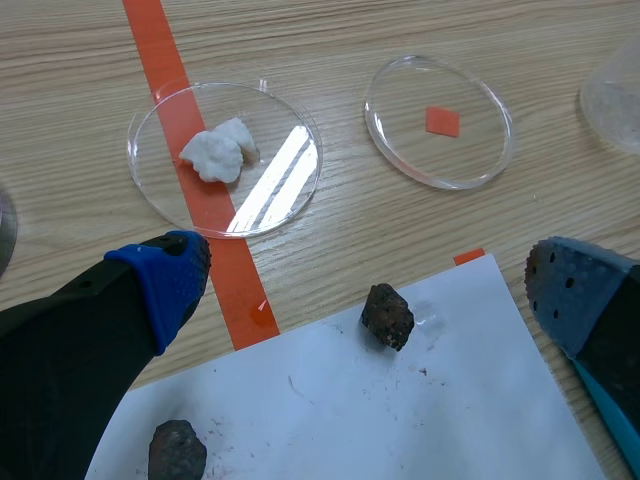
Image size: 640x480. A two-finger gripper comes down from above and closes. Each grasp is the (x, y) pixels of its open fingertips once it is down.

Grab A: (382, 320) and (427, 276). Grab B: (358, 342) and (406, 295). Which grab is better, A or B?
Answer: B

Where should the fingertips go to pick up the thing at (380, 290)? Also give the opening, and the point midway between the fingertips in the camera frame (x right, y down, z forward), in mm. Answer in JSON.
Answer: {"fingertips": [[350, 345], [413, 293]], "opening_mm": 40, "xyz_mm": [27, 32, 177]}

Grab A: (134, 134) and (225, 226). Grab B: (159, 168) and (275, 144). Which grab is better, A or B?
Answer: B

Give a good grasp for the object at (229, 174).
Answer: [[192, 125], [259, 192]]

